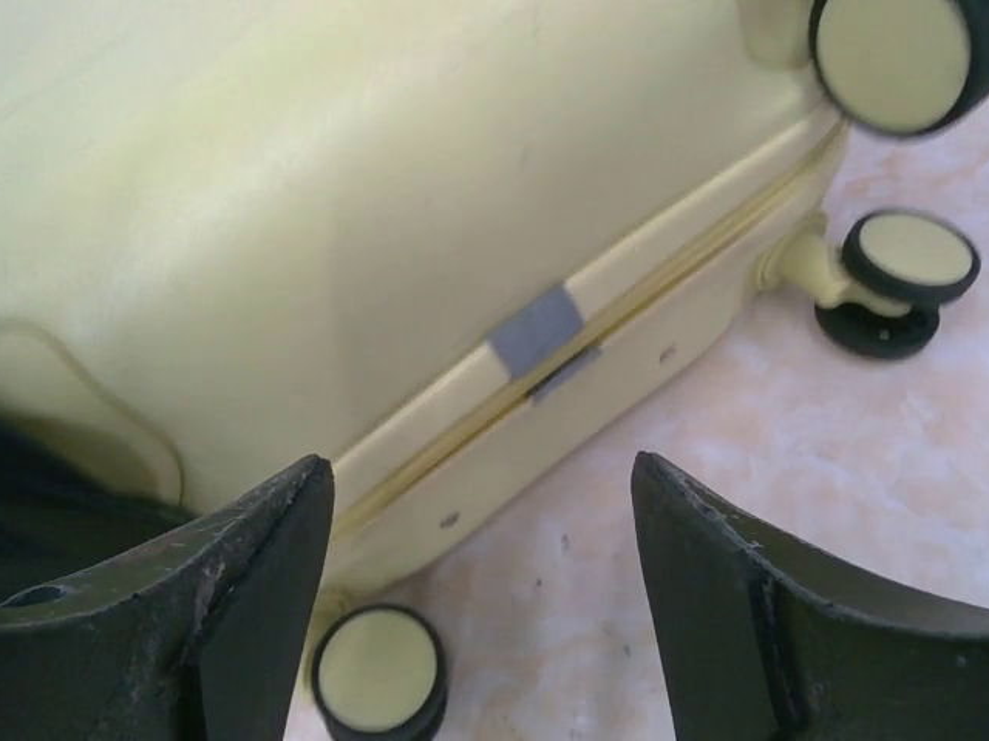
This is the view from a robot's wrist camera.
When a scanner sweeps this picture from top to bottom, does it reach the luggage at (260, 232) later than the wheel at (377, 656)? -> no
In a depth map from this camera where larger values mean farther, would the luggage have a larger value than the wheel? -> no
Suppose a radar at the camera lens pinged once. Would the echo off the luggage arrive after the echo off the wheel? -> no
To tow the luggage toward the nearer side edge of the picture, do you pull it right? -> no
